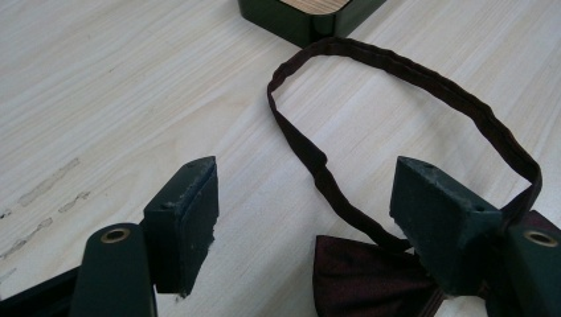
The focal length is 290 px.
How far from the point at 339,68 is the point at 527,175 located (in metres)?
0.13

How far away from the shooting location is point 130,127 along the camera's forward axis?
0.624 feet

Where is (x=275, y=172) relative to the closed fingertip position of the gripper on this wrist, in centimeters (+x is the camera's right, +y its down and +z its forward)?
(-1.2, 0.0, 5.3)

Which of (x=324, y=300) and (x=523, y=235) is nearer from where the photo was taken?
(x=523, y=235)

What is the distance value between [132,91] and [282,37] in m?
0.12

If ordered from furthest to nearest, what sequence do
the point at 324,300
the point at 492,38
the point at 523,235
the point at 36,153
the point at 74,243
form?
1. the point at 492,38
2. the point at 36,153
3. the point at 74,243
4. the point at 324,300
5. the point at 523,235

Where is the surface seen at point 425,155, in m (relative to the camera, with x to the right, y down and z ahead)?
(0.084, -0.002, 0.166)

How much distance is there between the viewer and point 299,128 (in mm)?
181

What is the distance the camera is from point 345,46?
0.20m

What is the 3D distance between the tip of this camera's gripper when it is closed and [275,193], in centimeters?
5.0

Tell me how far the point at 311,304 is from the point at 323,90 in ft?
0.43

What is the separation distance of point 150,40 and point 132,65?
29 millimetres

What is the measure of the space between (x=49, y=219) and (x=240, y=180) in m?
0.11

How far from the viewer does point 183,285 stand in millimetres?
71

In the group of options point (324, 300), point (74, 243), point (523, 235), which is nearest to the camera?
point (523, 235)

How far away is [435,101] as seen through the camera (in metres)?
0.18

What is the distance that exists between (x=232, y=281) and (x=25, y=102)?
0.20 m

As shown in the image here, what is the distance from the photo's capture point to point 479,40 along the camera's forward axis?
0.21 m

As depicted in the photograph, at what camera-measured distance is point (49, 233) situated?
0.16 meters

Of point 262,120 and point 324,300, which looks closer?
point 324,300

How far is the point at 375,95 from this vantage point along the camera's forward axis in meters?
0.19

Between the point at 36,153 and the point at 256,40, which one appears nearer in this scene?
the point at 36,153

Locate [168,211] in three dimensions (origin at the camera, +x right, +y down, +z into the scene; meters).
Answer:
(-0.026, 0.012, 0.066)

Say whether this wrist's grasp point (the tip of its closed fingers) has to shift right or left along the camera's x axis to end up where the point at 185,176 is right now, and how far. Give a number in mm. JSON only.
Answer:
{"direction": "left", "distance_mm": 37}

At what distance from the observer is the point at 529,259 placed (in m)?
0.06

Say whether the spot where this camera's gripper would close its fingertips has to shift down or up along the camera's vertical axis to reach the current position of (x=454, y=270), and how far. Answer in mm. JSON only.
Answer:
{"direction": "down", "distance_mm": 20}

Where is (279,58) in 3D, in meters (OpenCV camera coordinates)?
(-0.001, -0.074, 0.212)
